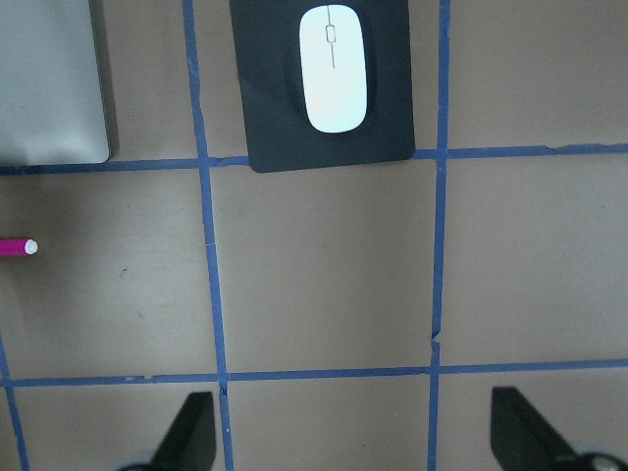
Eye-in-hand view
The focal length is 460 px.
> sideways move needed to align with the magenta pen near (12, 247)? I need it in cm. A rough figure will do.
left: 32
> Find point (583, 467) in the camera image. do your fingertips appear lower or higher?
higher
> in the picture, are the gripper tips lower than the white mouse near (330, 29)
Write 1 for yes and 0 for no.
1
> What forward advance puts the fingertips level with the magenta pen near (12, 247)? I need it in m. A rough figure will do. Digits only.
0.30
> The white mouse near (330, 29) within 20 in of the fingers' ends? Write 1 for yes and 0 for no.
1
